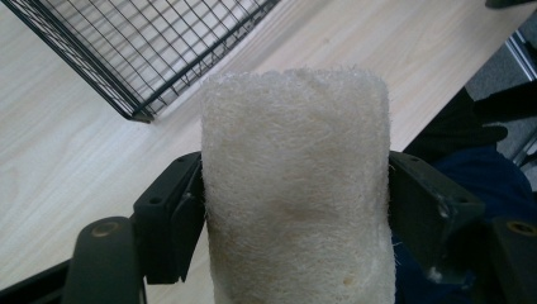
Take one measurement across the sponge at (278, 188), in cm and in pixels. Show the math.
Real span: about 5.6 cm
Endpoints: (205, 191), (386, 184)
Span in the image = sqrt((386 - 205)^2 + (191 - 184)^2) = 181 px
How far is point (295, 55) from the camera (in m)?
0.279
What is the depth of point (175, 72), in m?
0.253
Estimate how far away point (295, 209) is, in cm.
7.6
